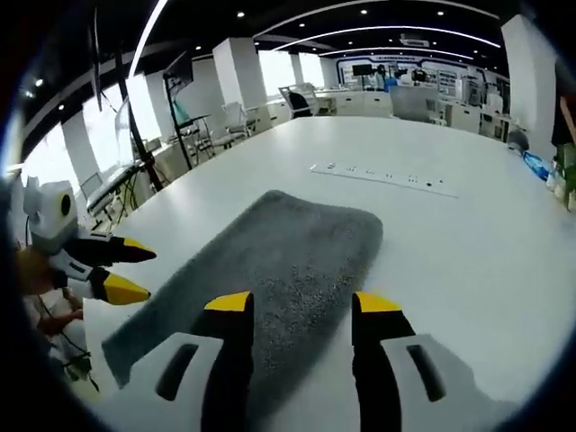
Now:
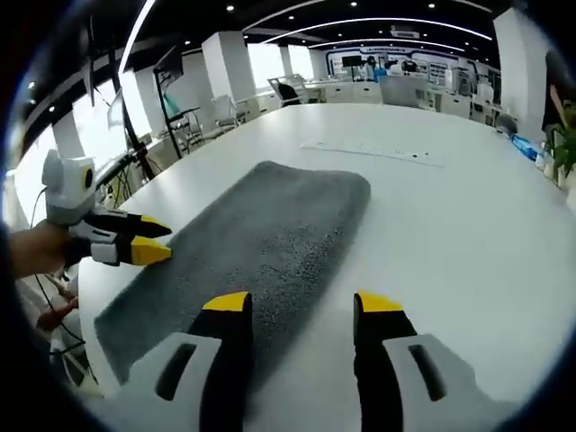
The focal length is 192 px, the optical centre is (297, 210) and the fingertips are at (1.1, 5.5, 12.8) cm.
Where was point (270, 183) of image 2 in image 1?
[279, 217]
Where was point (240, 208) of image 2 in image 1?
[248, 244]
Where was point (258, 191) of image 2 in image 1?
[266, 225]
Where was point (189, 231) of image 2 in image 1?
[195, 265]
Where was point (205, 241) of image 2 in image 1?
[212, 277]
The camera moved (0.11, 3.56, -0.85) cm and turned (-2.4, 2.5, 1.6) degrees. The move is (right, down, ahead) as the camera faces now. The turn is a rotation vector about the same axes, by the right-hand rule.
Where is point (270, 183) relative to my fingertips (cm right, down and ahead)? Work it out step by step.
In image 1: (279, 217)
Lens distortion: small
Corrected for the turn = (279, 217) rotated by (2.4, -2.5, -1.6) degrees = (271, 210)
Shift in y = 210 − 183 = 27 px
Pixels from centre = 210 − 210 = 0 px
Depth = (focal length × move down − pixels from centre × move ahead) / shift = (192 × 3.56 − 0 × (-0.85)) / 27 = (683.52 − 0) / 27 = 683.52 / 27 = 25.3 cm
Right of the camera = (x − centre x) × depth / focal length = (270 − 297) × 25.3 / 192 = -3.6 cm
Down from the camera = (y − centre y) × depth / focal length = (183 − 210) × 25.3 / 192 = -3.6 cm
From the fingertips = (right, down, depth) − fingertips = (-3.6, -3.6, 25.3) − (1.1, 5.5, 12.8) = (-4.7, -9.1, 12.5) cm
Between the fingers? no
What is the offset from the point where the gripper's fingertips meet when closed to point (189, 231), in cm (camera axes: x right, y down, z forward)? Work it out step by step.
In image 1: (195, 265)
Lens distortion: too large to triangulate
Estimated depth ≈ 19.6 cm
Right of the camera ≈ -12.5 cm
Down from the camera ≈ 2.5 cm
From the fingertips = (right, down, depth) − fingertips = (-12.5, 2.5, 19.6) − (1.1, 5.5, 12.8) = (-13.6, -3.0, 6.8) cm
Between the fingers? no
